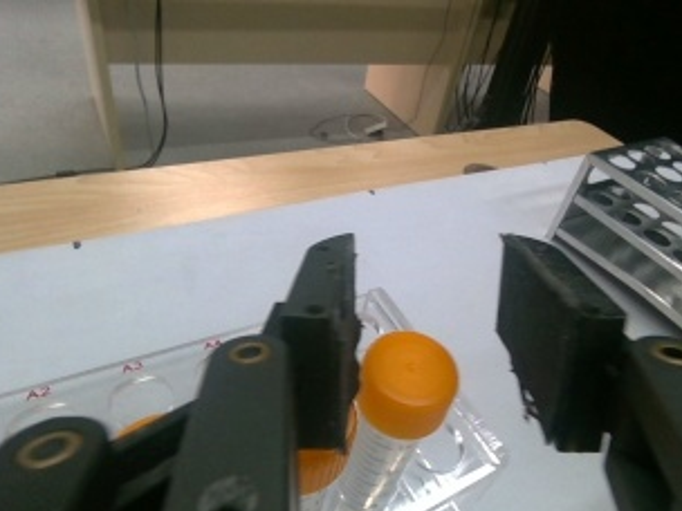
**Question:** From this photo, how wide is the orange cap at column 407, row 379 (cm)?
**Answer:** I'd estimate 1.9 centimetres.

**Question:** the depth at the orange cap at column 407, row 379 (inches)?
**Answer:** I'd say 3.9 inches.

